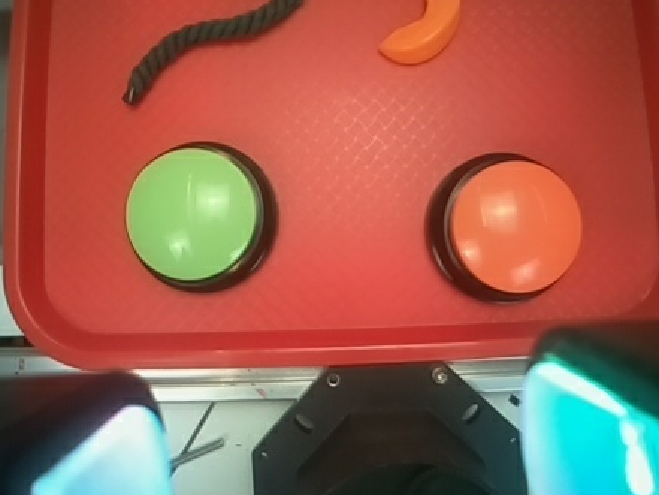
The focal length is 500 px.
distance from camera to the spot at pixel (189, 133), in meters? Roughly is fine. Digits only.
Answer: 0.31
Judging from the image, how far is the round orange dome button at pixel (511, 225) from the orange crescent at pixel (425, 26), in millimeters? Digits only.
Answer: 137
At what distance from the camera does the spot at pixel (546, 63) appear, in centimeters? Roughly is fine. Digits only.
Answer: 30
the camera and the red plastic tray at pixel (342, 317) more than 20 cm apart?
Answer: yep
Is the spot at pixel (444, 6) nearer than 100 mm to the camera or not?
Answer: nope
